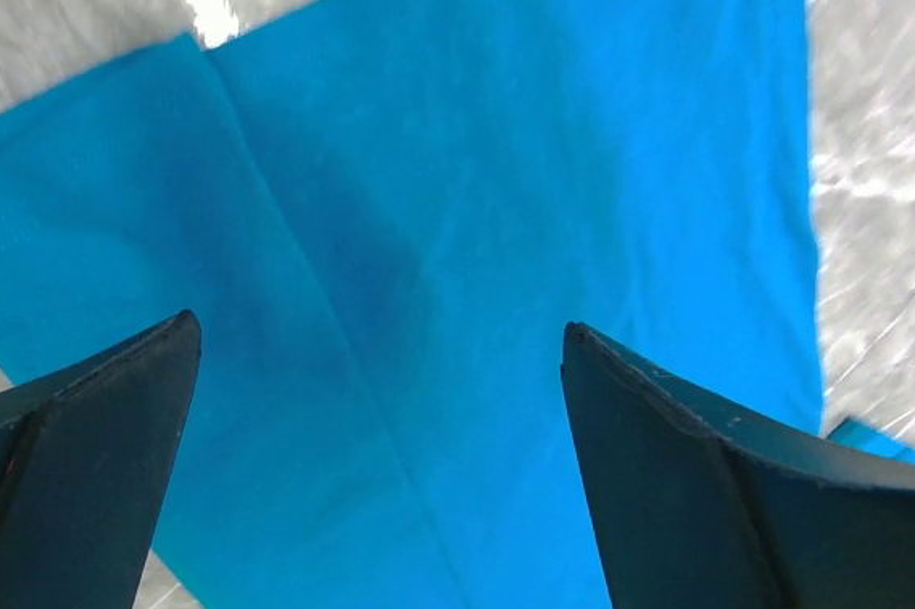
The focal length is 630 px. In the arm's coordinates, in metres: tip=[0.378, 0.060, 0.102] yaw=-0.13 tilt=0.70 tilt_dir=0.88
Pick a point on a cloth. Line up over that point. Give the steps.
Cloth: pixel (537, 126)
Spot straight below the gripper: (290, 241)
Offset right in the picture ≈ 0.098 m
Offset up in the picture ≈ 0.038 m
Picture right, in the arm's axes = (cos(yaw), sin(yaw)) = (cos(-0.13), sin(-0.13)) = (0.992, -0.130)
Picture up, in the arm's axes = (-sin(yaw), cos(yaw)) = (0.130, 0.992)
Move = offset right · picture right + offset up · picture up = 0.098 · (0.992, -0.130) + 0.038 · (0.130, 0.992) = (0.102, 0.025) m
Target = tip + move = (0.378, 0.060) + (0.102, 0.025) = (0.480, 0.085) m
Distance to move = √(0.102² + 0.025²) = 0.105 m
Already lined up (within 0.02 m)? 0.105 ≥ 0.02, so no
